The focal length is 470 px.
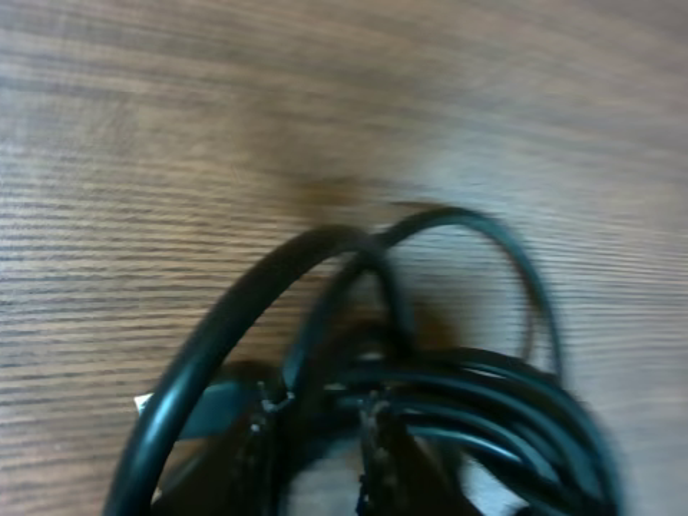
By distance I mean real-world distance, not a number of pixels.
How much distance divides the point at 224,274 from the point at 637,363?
0.17 meters

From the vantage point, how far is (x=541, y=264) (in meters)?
0.16

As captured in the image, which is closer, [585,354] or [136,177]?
[136,177]

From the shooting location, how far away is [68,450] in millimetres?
108

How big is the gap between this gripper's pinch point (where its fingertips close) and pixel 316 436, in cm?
2.6

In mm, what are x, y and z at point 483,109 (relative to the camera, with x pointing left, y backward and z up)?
(-43, -145, 46)

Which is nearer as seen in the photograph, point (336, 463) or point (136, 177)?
point (136, 177)

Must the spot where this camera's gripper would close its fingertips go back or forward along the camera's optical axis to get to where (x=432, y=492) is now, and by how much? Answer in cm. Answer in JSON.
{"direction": "back", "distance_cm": 3.4}

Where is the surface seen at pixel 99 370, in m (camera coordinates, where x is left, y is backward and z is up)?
(0.059, -0.108, -0.027)

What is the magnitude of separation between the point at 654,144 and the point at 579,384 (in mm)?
95

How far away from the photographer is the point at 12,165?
9.6 centimetres

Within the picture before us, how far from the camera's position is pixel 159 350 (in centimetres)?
11.4

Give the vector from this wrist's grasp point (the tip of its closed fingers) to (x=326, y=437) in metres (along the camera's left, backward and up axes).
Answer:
(-0.001, -0.024, -0.012)

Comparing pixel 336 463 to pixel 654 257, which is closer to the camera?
pixel 336 463

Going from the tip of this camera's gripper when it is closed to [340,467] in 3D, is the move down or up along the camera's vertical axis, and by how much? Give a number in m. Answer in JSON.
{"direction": "down", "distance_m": 0.028}

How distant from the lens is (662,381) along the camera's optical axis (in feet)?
0.66

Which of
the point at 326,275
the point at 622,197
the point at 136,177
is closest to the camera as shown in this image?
the point at 136,177

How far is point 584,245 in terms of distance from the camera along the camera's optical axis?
171mm

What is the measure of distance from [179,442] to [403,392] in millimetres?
59

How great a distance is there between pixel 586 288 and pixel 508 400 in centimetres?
7.0

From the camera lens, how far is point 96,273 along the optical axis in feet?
0.35

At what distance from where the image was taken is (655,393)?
0.661 feet

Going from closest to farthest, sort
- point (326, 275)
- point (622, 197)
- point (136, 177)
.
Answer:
point (136, 177) → point (326, 275) → point (622, 197)

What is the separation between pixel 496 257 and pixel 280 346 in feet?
0.25

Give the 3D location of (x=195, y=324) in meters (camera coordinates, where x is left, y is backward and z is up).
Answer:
(0.038, -0.116, -0.017)

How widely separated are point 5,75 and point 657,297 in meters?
0.23

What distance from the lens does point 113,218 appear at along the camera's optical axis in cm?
10.5
